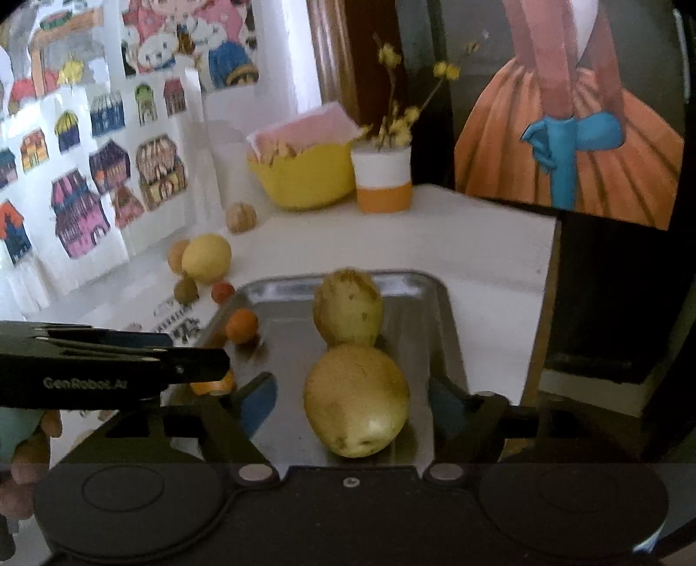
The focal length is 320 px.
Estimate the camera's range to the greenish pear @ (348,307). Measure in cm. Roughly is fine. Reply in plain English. Along the camera's viewing axis, the greenish pear @ (348,307) is 21 centimetres out.
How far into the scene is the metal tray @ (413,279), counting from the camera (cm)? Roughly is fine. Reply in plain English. The metal tray @ (413,279) appears at a camera distance of 29 centimetres.
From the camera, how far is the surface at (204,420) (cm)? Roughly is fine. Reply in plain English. Along the camera's viewing axis, the surface at (204,420) is 7 centimetres out.
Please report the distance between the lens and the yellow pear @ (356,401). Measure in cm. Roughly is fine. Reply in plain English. The camera sees the yellow pear @ (356,401) at a depth of 14 centimetres.
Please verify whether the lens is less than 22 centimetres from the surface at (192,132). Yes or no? no
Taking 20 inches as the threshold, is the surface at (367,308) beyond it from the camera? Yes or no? no
